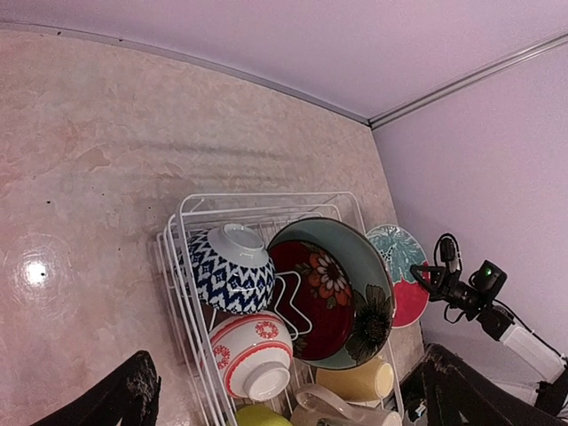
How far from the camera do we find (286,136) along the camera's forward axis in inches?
23.69

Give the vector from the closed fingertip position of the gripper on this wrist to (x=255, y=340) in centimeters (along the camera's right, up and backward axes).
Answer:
(-3.0, -7.2, -19.3)

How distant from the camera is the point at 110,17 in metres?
0.36

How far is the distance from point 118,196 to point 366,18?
0.51 metres

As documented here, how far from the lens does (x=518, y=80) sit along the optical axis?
2.143 ft

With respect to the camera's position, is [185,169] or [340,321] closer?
[340,321]

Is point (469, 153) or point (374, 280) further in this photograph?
point (469, 153)

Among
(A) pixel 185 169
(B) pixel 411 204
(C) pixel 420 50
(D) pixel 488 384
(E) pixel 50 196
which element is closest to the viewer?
(D) pixel 488 384

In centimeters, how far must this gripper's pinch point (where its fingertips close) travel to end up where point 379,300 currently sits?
25.0

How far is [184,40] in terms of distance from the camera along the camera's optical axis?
46.1cm

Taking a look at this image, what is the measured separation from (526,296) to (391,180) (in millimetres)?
549

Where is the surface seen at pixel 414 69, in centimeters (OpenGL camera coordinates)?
(33.2, 36.8, -69.7)

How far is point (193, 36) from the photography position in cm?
45.8

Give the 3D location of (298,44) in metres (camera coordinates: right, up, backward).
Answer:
(0.026, 0.323, -0.542)

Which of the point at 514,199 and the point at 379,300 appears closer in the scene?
the point at 379,300

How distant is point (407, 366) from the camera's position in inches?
27.60

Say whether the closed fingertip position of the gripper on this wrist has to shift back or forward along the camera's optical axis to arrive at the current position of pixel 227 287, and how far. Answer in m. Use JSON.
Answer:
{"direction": "forward", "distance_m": 0.192}

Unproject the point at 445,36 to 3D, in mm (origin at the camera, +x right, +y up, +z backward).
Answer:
(359, 396, -562)

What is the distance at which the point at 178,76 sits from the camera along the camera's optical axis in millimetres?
447

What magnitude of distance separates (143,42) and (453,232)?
0.89 meters

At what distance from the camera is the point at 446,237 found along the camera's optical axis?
665 mm

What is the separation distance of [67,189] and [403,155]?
2.925 ft

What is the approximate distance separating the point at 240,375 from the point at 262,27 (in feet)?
1.70

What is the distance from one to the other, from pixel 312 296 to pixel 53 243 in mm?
307

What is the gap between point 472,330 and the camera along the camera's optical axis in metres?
0.77

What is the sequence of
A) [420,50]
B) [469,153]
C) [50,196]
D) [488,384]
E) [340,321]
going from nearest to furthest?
[488,384], [50,196], [340,321], [420,50], [469,153]

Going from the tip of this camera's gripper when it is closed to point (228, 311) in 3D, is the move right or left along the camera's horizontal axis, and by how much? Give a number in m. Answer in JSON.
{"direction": "left", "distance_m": 0.056}
